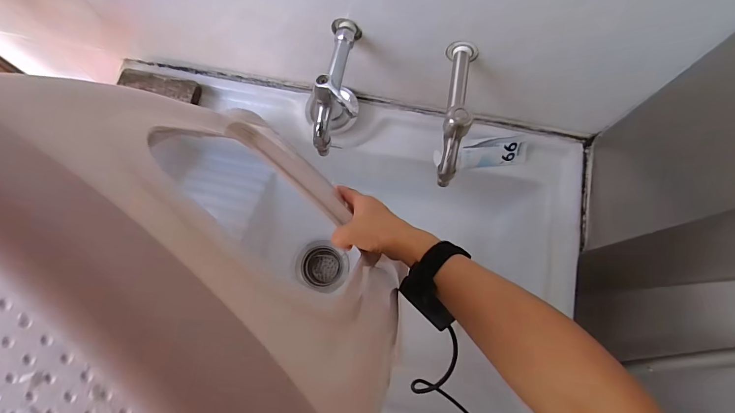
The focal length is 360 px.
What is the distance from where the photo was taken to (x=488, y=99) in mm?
595

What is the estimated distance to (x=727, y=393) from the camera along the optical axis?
51.6 cm

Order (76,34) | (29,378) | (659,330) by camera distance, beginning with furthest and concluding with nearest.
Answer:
(76,34) → (659,330) → (29,378)

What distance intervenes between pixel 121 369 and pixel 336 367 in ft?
0.391

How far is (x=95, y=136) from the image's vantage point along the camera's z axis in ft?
0.614

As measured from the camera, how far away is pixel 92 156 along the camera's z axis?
16.8 cm

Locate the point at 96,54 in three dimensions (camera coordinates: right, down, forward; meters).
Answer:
(-0.650, -0.364, 0.871)

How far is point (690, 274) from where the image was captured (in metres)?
0.587

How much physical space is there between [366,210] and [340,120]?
0.225 metres

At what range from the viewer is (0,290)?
110 mm

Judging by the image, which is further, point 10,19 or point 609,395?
point 10,19

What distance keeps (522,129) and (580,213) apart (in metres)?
0.163

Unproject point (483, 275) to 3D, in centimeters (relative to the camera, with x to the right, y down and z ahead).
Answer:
(10.1, 6.0, 31.5)

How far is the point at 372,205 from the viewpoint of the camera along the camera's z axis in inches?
16.90

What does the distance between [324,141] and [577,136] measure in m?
0.443

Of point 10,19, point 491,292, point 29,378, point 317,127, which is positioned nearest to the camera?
point 29,378

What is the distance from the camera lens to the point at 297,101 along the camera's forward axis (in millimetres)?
620

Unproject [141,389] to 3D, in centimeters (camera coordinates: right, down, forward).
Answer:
(-7.1, 5.7, 11.3)

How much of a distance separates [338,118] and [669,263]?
61.2 centimetres

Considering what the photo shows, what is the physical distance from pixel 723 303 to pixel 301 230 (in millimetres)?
710

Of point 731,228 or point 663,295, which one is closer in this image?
point 731,228

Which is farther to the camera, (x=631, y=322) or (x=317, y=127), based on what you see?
(x=631, y=322)

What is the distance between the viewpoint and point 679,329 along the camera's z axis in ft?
1.969
